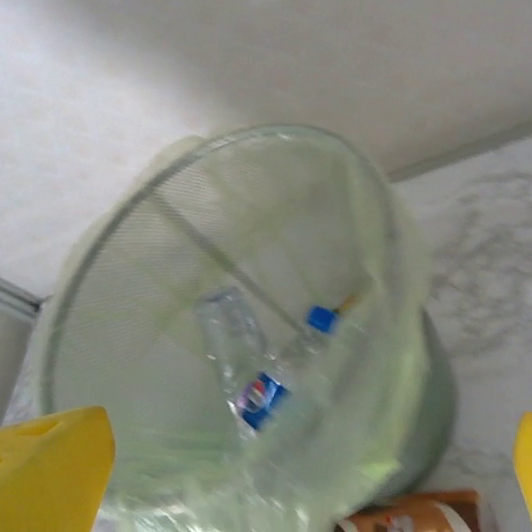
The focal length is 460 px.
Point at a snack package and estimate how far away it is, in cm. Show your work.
Pixel: (441, 511)
Edge pixels: (361, 511), (489, 511)
Span in the image = 489 - 361 = 128 px
True span ≈ 10.7 cm
Distance = focal length × true span / span in the image = 460 × 10.7 / 128 = 38.5 cm
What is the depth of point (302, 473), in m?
0.20
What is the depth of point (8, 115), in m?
0.56
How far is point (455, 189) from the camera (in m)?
0.58
